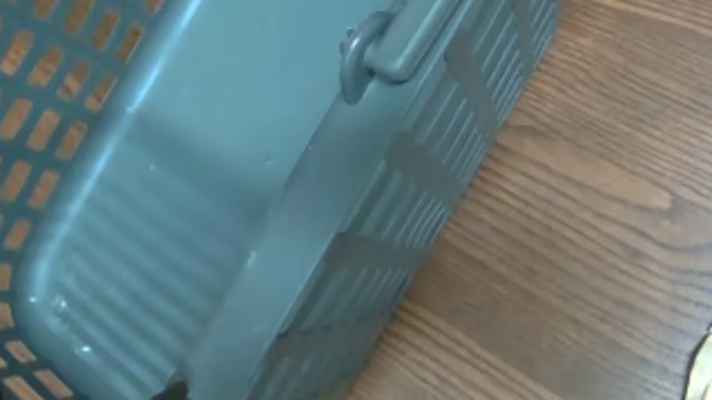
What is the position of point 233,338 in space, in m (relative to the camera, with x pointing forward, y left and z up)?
(0.159, 0.027, -0.030)

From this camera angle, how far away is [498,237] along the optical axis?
412 mm

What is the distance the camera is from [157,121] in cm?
47.2

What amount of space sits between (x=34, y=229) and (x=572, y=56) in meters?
0.354

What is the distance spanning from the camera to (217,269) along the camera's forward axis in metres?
0.445

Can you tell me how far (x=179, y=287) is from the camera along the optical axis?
452 millimetres

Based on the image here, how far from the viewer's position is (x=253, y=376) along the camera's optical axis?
0.158 m

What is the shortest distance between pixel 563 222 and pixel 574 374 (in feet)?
0.263

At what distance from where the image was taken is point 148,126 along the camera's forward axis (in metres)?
0.474

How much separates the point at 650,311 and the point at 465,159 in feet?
0.453

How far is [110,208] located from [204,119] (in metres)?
0.087

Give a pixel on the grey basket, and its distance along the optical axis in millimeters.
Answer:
(291,197), 158 millimeters

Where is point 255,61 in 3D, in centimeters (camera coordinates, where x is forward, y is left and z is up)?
(45.6, 6.4, 8.8)

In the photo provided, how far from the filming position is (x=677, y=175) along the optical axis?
387mm

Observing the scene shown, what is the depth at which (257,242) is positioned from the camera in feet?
0.521

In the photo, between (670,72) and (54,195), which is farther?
(54,195)

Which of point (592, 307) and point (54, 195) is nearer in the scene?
point (592, 307)

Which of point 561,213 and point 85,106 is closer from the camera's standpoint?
point 561,213
